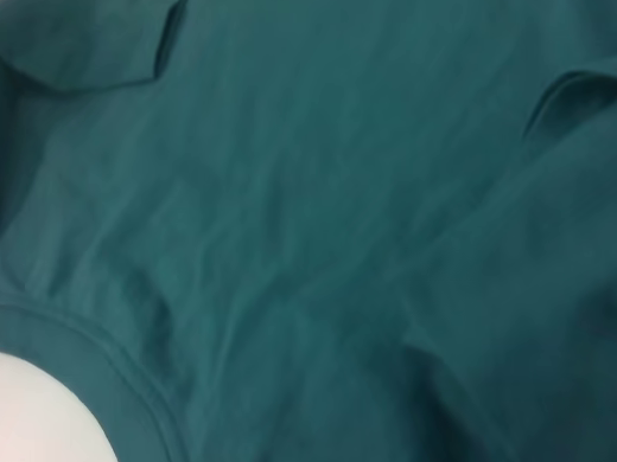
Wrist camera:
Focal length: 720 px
the point at column 426, row 50/the point at column 212, row 114 closer to camera ... The point at column 426, row 50.
the point at column 161, row 325/the point at column 33, row 151 closer to camera ... The point at column 161, row 325.
the point at column 381, row 425/the point at column 77, row 40 closer to camera ... The point at column 381, row 425.
straight-line distance the point at column 426, row 50 to the point at column 312, row 383 ... 145 mm.
